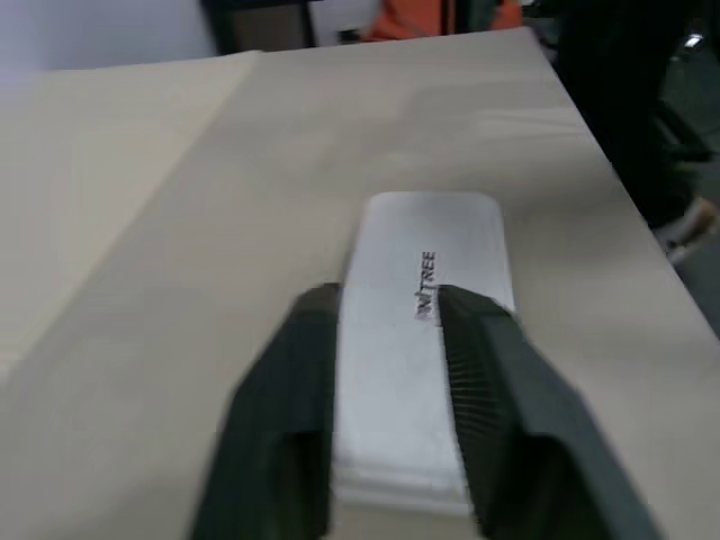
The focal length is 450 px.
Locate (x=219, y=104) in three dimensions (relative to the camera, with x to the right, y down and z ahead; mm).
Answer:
(-162, -195, 511)

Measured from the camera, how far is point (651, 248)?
0.884 feet

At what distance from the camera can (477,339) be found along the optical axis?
7.1cm

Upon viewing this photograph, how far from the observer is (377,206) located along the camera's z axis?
273 mm

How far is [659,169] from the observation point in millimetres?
958

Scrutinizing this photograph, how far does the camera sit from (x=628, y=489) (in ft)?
0.18

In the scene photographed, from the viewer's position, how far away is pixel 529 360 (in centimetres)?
6.6

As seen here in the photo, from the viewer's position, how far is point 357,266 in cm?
23.1

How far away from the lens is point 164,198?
378mm

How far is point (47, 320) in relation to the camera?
290 mm

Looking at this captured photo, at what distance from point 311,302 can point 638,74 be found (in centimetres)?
109.9

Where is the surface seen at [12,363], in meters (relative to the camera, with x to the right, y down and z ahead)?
(-0.210, 0.056, 0.265)

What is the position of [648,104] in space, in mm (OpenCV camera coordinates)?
(619, -361, 939)
